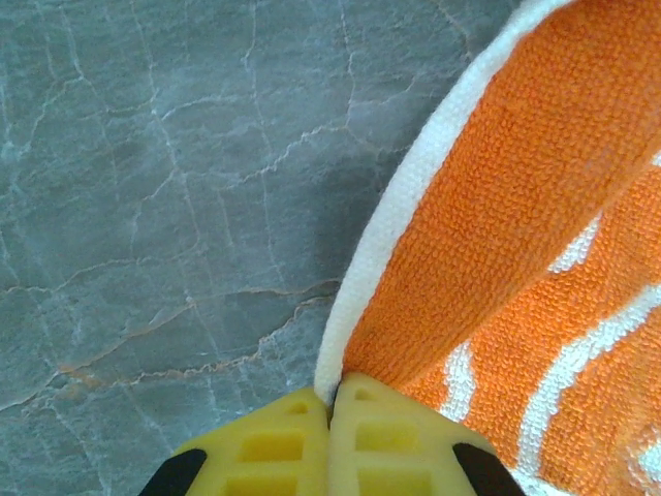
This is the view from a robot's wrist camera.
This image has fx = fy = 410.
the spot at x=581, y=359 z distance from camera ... 92 millimetres
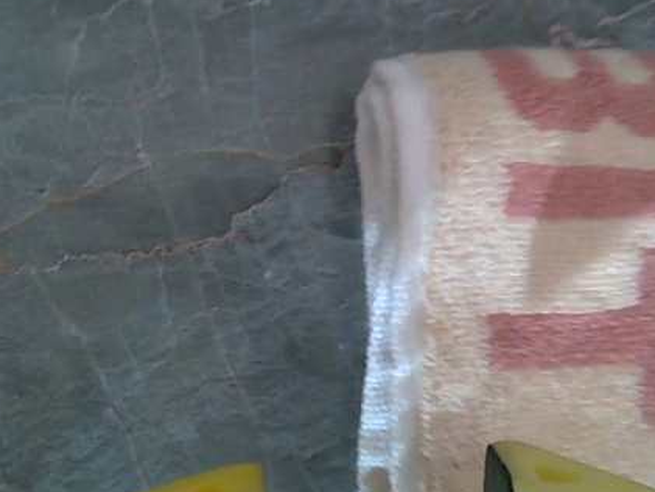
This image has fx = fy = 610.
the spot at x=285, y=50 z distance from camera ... 118 millimetres
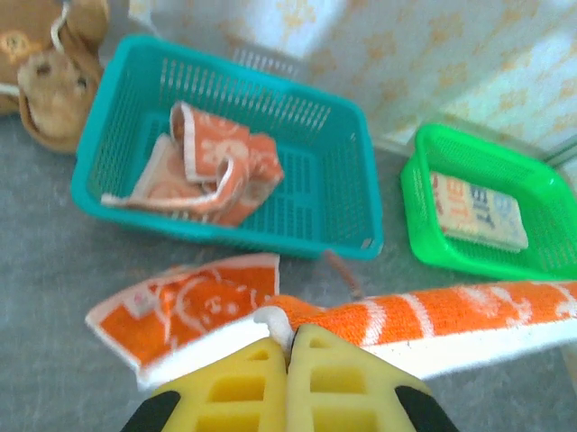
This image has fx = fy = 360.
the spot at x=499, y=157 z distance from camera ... 676 millimetres
